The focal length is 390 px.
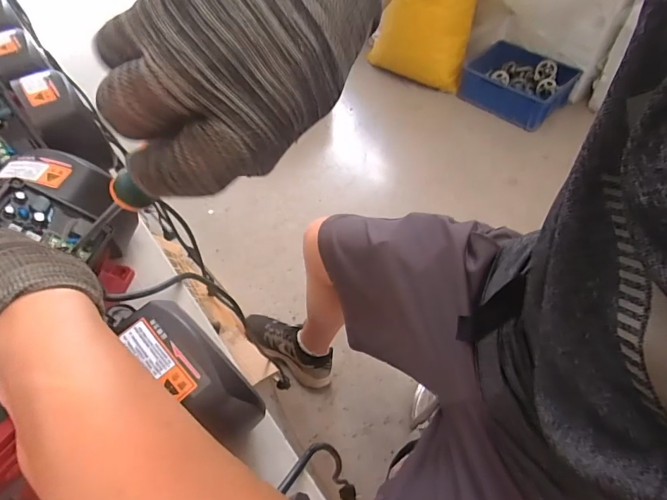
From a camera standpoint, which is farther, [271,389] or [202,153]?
[271,389]

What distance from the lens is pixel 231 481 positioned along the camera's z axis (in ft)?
0.51

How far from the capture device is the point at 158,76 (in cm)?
14.5

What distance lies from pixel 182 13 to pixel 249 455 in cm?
31.8

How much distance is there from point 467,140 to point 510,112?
0.22m

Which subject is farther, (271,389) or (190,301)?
(271,389)

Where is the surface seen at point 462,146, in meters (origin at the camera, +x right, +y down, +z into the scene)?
(0.489, -0.395, 1.493)

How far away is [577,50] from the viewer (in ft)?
4.76

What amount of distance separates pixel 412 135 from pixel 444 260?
40.98 inches

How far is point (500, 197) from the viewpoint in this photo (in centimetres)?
140.2

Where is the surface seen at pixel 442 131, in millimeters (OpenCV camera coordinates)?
(420, -458, 1514)

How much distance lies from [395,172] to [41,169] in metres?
1.24

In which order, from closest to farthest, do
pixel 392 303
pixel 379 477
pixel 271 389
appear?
pixel 392 303
pixel 379 477
pixel 271 389

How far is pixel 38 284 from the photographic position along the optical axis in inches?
8.49

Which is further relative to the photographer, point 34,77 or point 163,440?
point 34,77

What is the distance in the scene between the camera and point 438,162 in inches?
58.20

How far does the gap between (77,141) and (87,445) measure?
0.42 meters

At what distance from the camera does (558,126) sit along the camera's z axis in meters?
1.52

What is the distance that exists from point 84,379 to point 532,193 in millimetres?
1476

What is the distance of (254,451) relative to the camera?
331 millimetres

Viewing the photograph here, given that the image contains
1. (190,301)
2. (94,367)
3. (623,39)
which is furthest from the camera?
(623,39)

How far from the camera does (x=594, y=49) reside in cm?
144.2

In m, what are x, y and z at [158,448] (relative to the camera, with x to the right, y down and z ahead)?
(-0.070, 0.079, 0.157)
